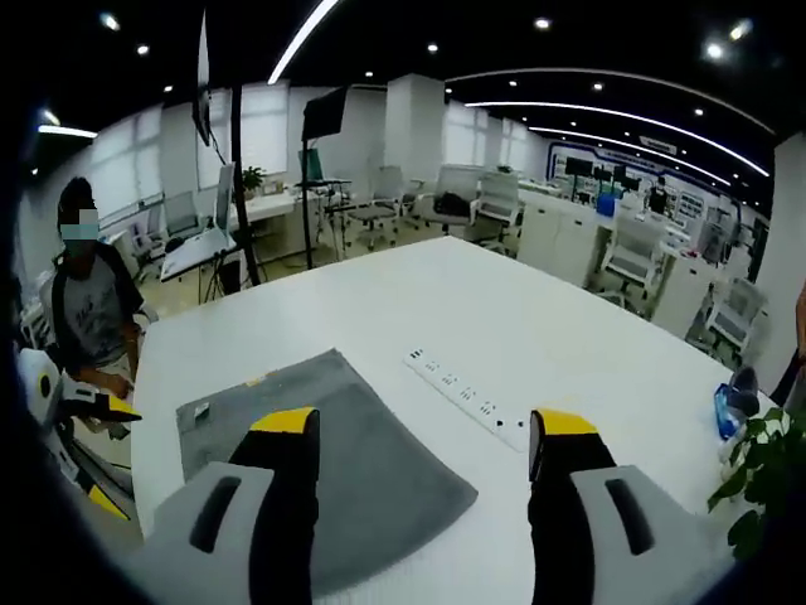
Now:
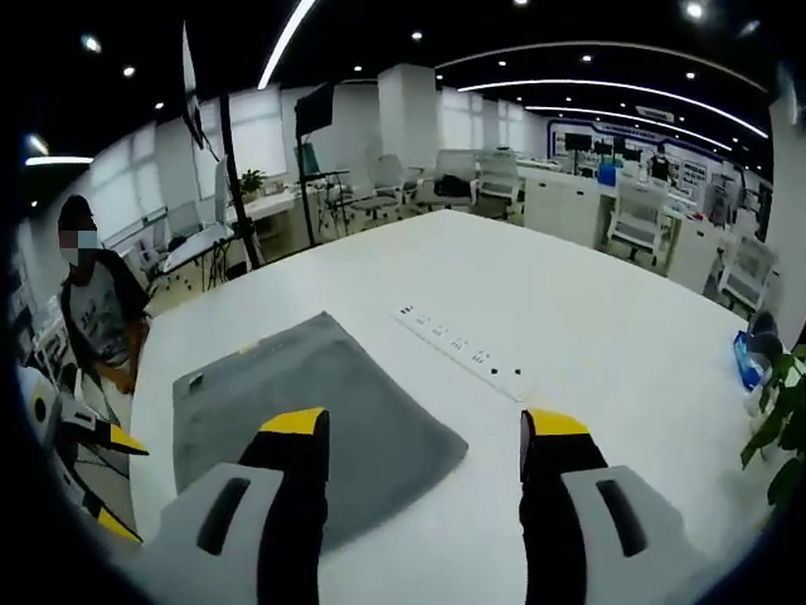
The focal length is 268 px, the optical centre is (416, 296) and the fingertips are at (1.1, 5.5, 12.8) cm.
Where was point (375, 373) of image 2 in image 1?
[388, 419]
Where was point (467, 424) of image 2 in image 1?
[477, 472]
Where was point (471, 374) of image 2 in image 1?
[479, 426]
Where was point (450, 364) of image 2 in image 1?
[460, 415]
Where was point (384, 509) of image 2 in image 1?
[397, 551]
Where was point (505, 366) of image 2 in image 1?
[509, 418]
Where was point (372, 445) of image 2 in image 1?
[388, 490]
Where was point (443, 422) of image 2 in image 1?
[454, 470]
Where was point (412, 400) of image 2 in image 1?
[425, 449]
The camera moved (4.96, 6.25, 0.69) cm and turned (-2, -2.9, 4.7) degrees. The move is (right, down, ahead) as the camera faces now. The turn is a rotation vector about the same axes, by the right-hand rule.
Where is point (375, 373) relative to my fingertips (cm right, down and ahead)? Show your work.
Same point in image 1: (388, 419)
Lens distortion: small
Without the rotation = (388, 419) rotated by (2, 2.9, -4.7) degrees = (412, 409)
Shift in x = 412 - 375 = 37 px
Pixels from centre = 412 - 416 = -4 px
Depth = (focal length * move right - pixels from centre * move ahead) / shift = (268 * 4.96 - (-4) * 0.69) / 37 = (1329.28 - (-2.76)) / 37 = 1332.04 / 37 = 36.0 cm
Right of the camera ≈ -5.7 cm
Down from the camera ≈ 10.8 cm
Offset = (right, down, depth) - fingertips = (-5.7, 10.8, 36.0) - (1.1, 5.5, 12.8) = (-6.8, 5.3, 23.2) cm
Would the fingertips close on that exact spot? no
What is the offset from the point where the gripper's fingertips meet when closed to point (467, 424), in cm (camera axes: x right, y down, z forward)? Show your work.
Same point in image 1: (477, 472)
Lens distortion: too large to triangulate
Estimated depth ≈ 27.8 cm
Right of the camera ≈ 5.8 cm
Down from the camera ≈ 14.6 cm
Offset = (right, down, depth) - fingertips = (5.8, 14.6, 27.8) - (1.1, 5.5, 12.8) = (4.7, 9.1, 15.0) cm
Would the fingertips close on that exact spot? no
